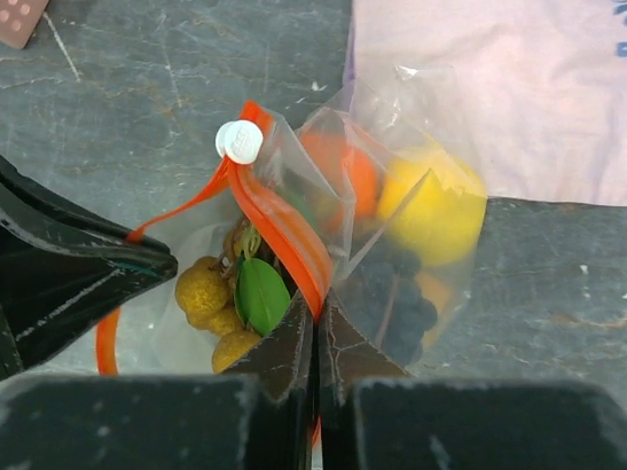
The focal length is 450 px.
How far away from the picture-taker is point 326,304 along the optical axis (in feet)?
0.41

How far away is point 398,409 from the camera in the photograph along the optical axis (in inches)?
1.27

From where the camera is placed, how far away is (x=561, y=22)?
366 mm

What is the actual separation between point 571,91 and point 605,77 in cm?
3.1

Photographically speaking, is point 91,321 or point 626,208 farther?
point 626,208

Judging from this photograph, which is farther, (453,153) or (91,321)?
(453,153)

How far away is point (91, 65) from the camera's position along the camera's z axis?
1.259 feet

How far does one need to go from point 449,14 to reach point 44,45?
1.127 ft

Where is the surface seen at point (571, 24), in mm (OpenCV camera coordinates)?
(214, -174, 366)

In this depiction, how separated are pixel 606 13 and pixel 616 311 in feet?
0.83

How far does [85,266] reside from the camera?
0.570 feet

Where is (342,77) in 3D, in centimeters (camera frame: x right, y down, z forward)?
(2.5, -13.6, 38.8)

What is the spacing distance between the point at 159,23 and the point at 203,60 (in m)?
0.05

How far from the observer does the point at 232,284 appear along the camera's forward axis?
22.2 cm

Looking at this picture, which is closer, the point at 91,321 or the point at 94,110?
the point at 91,321

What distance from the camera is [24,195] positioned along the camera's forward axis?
0.16 m

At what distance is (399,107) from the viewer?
0.38m

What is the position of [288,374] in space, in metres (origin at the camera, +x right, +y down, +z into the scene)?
(-0.004, 0.025, 0.079)

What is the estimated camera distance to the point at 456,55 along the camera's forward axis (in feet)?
1.23

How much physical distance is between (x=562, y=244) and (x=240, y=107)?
1.003 feet

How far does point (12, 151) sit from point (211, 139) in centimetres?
16.8
